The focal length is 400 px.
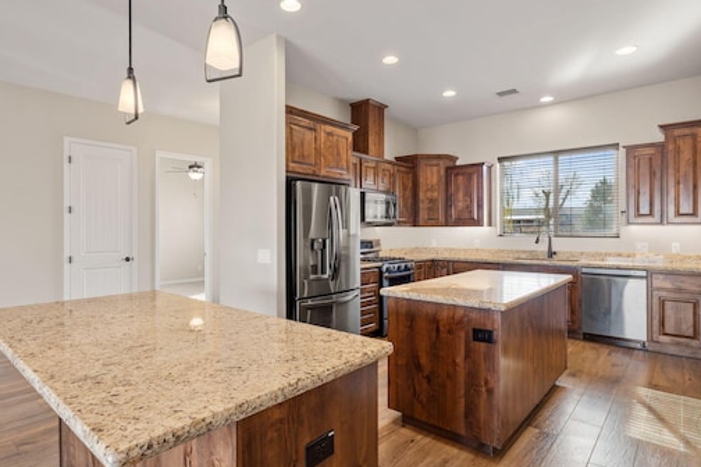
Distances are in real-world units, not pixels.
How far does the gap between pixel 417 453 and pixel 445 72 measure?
359cm

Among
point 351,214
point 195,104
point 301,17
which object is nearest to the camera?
point 301,17

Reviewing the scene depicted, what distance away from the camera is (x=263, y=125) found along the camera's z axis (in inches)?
135

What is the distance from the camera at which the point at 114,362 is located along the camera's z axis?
113 centimetres

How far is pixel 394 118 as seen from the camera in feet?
20.0

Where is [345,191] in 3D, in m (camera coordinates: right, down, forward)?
(-0.06, -0.42, 4.01)

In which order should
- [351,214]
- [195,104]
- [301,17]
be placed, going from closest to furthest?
[301,17] < [351,214] < [195,104]

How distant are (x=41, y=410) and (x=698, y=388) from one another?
5.03m

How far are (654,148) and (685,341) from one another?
2.03m

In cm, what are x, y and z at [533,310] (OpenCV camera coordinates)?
(122, 52, 273)

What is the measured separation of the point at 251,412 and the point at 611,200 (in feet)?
18.0

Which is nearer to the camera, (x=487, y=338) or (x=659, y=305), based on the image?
(x=487, y=338)

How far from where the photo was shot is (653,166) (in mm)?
4467

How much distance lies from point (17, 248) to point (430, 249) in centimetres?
533

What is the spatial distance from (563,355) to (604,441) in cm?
96

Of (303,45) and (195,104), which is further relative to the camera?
(195,104)

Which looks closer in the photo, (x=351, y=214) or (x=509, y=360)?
(x=509, y=360)

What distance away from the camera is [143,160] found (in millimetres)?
5273

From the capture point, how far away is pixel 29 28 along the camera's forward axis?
10.5ft

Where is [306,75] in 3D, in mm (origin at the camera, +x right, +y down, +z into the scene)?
(-477, -1694, 4299)

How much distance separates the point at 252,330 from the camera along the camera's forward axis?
4.99ft

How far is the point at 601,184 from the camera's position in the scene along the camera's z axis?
5150mm

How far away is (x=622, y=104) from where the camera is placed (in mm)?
4917
